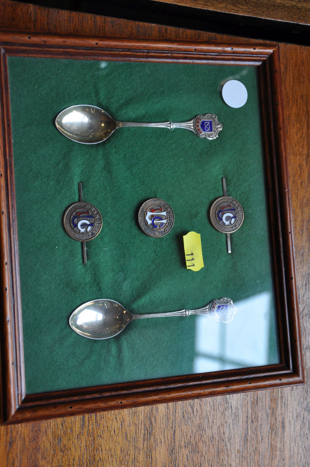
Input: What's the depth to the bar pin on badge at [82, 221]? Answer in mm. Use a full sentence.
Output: Looking through the camera, the bar pin on badge at [82, 221] is about 342mm away.
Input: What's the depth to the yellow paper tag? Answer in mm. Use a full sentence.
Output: Looking through the camera, the yellow paper tag is about 362mm away.
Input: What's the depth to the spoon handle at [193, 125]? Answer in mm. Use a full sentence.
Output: Looking through the camera, the spoon handle at [193, 125] is about 366mm away.
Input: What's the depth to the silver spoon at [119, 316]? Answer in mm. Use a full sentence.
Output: Looking through the camera, the silver spoon at [119, 316] is about 348mm away.
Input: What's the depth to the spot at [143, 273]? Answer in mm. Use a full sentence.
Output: Looking through the camera, the spot at [143, 273] is about 356mm away.
